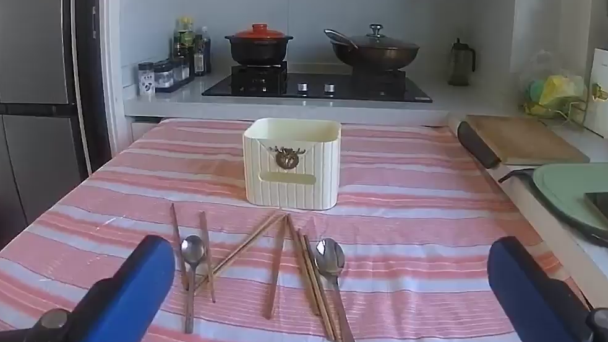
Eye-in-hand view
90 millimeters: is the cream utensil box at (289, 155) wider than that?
yes

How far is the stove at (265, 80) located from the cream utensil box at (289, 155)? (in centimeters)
roughly 76.8 centimeters

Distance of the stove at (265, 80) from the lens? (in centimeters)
roughly 134.1 centimeters

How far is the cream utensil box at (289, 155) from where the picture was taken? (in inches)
roughly 24.4 inches

